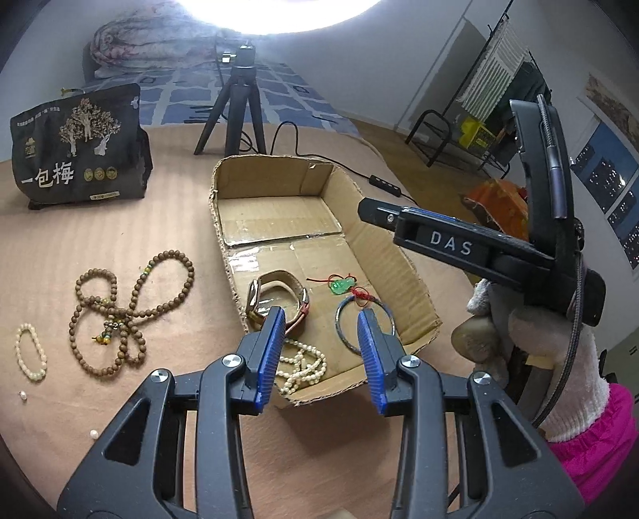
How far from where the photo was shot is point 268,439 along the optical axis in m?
0.158

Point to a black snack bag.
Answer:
[80,148]

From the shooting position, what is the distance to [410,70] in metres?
1.469

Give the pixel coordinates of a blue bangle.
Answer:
[344,340]

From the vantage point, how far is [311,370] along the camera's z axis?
198mm

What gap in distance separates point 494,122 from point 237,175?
2512 mm

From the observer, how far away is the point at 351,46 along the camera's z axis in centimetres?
121.9

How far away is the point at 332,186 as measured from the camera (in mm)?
341

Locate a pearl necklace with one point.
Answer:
(304, 367)

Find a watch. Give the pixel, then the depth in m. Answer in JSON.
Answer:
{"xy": [280, 296], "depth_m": 0.243}

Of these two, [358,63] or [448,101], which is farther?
[448,101]

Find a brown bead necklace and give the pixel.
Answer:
[132, 311]

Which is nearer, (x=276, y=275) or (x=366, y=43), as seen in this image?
(x=276, y=275)

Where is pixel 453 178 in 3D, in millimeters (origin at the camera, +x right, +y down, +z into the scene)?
(1115, -614, 1777)

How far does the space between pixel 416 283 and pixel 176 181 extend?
33.6cm

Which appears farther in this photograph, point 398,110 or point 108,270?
point 398,110

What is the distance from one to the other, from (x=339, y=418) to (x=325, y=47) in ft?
5.852

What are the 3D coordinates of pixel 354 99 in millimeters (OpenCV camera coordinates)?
(260, -1171, 1613)

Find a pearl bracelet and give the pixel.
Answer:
(30,351)

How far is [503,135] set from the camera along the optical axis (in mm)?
1729

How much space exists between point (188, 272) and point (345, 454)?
23.5 centimetres

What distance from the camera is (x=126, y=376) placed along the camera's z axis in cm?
14.0

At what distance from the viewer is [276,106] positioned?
607 millimetres
